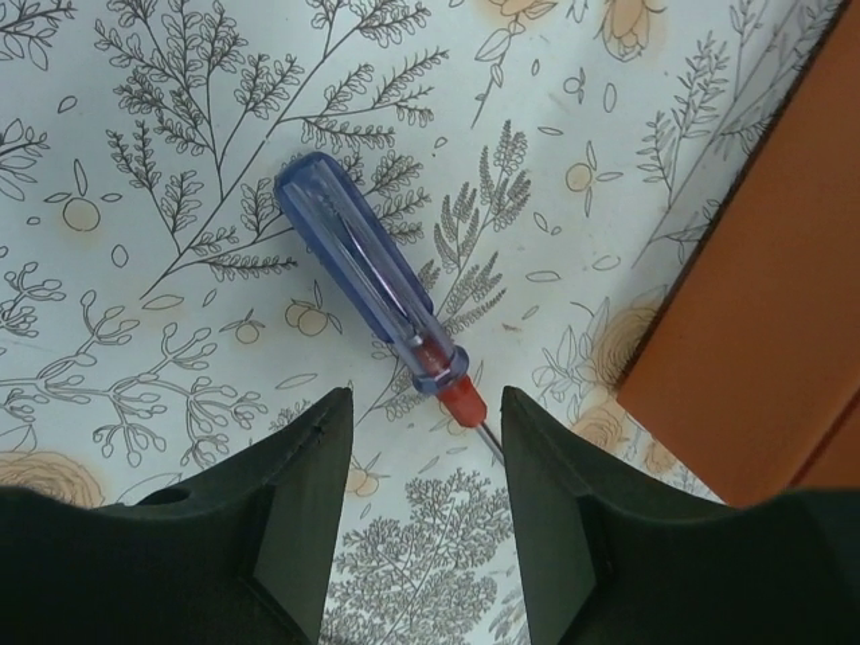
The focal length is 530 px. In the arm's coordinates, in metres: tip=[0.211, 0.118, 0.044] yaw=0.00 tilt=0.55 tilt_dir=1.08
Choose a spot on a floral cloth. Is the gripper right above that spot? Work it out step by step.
Floral cloth: pixel (547, 151)
Where the gripper would land: (408, 365)
Offset right in the picture ≈ 0.049 m
Offset up in the picture ≈ 0.063 m
Picture right, in the arm's axes = (cos(yaw), sin(yaw)) = (cos(0.00), sin(0.00)) = (1.000, 0.000)
Picture up, in the arm's axes = (-sin(yaw), cos(yaw)) = (0.000, 1.000)
Move = offset right × picture right + offset up × picture up = 0.049 × (1.000, 0.000) + 0.063 × (0.000, 1.000) = (0.049, 0.063) m
New position = tip + move = (0.211, 0.118) + (0.049, 0.063) = (0.260, 0.181) m
Length of the move = √(0.049² + 0.063²) = 0.080 m
Lined up (within 0.02 m)? 0.080 ≥ 0.02, so no
